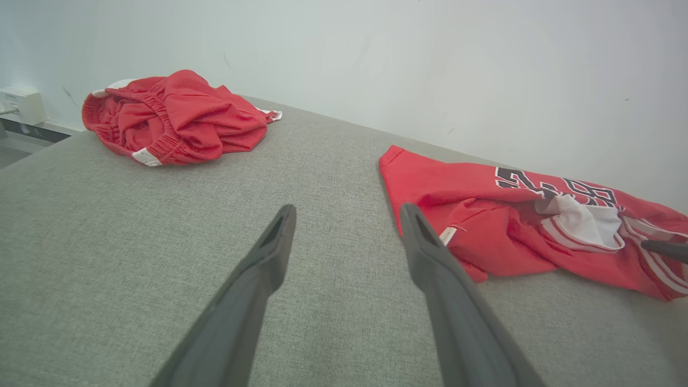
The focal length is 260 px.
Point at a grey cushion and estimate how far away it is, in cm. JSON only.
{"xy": [127, 235], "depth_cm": 19.5}
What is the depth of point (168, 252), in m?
0.193
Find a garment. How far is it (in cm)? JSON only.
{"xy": [165, 120], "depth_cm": 27.0}
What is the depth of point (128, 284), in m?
0.172
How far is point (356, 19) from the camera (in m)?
0.550
